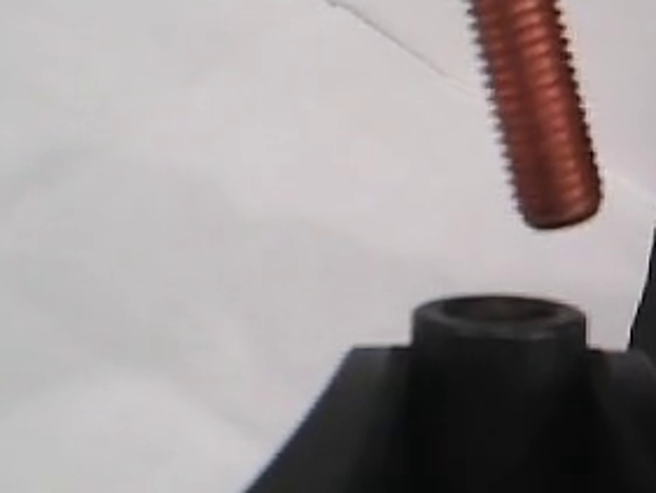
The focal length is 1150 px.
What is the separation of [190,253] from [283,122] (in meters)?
0.124

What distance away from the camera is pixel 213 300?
51.8cm

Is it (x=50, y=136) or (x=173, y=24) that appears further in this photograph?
(x=173, y=24)

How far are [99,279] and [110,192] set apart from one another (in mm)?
53

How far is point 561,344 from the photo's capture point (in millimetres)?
105

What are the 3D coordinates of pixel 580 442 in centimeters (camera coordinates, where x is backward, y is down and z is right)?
(-10.6, 1.8, 2.3)

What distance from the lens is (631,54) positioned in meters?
0.669

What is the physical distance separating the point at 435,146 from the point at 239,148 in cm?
13.0

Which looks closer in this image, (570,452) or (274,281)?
(570,452)

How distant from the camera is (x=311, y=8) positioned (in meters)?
0.725

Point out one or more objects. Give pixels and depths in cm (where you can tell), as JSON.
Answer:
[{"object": "copper bolt", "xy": [503, 24]}, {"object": "white cloth", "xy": [22, 202], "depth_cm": 51.7}, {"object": "black sleeve", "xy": [491, 491], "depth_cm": 10.5}]

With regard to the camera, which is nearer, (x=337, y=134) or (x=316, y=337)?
(x=316, y=337)

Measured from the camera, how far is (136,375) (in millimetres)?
476

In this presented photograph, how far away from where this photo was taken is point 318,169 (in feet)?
2.007

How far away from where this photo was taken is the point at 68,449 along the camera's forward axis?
1.452ft

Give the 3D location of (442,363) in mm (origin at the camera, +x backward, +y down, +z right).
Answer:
(-106, 11, 10)

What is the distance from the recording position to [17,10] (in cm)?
60.7

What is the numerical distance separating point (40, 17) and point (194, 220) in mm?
148
